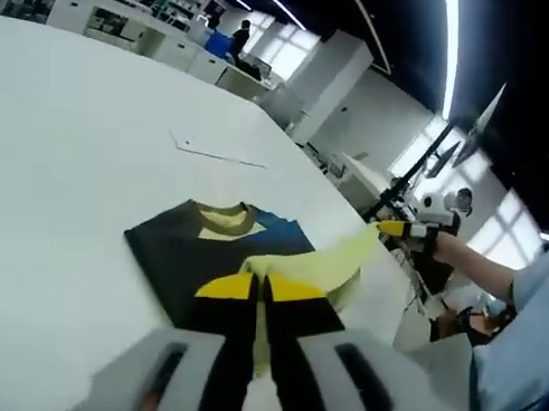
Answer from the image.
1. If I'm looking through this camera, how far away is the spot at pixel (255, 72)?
105.0 inches or so.
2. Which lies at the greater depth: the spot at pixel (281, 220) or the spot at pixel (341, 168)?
The spot at pixel (341, 168) is further away.
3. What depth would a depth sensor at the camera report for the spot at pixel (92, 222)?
The camera is 8.0 inches from the spot at pixel (92, 222).
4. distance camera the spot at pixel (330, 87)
It's roughly 157.1 inches from the lens.
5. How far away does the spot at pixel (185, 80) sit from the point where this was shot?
It's about 30.3 inches away.
